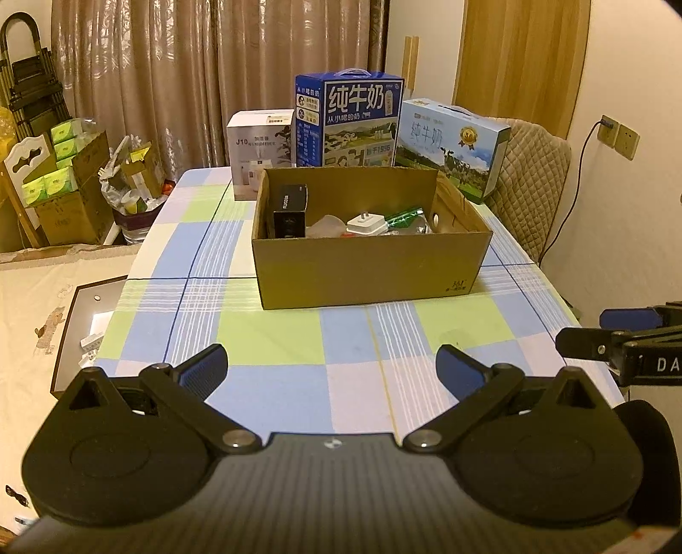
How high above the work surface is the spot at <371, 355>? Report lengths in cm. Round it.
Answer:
0 cm
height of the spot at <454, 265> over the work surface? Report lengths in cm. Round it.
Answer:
7 cm
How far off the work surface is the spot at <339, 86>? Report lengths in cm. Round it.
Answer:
26 cm
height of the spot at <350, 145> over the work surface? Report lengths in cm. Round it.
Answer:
13 cm
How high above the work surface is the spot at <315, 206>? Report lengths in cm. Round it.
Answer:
5 cm
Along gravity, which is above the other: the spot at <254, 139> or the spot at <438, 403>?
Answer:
The spot at <254, 139>
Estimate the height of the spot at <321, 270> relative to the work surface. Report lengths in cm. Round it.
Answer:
7 cm
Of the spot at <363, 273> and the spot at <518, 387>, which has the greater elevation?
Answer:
The spot at <518, 387>
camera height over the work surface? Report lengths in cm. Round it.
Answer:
35 cm
